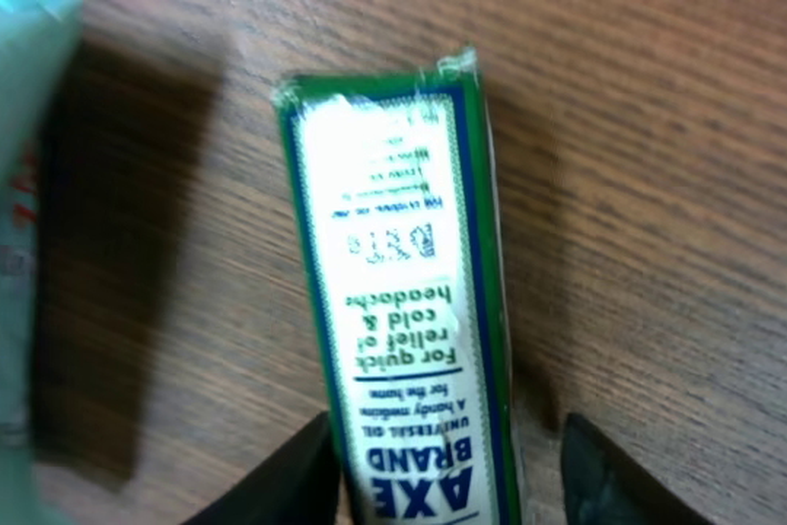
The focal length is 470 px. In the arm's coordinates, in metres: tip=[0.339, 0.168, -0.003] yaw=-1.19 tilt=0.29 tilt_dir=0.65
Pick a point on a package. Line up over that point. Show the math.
Package: at (386, 131)
Where the gripper would land: (450, 435)
Gap right in the image ≈ -0.007 m
Gap up in the image ≈ 0.057 m
Image right, in the arm's axes = (cos(yaw), sin(yaw)) = (cos(-1.19), sin(-1.19)) = (0.372, -0.928)
Image up, in the arm's axes = (-sin(yaw), cos(yaw)) = (0.928, 0.372)
Move = gap right × image right + gap up × image up = -0.007 × (0.372, -0.928) + 0.057 × (0.928, 0.372) = (0.050, 0.028) m
New position = tip + move = (0.339, 0.168) + (0.050, 0.028) = (0.389, 0.196) m
Distance to move = √(0.050² + 0.028²) = 0.057 m
Already lined up (within 0.02 m)? 0.057 ≥ 0.02, so no
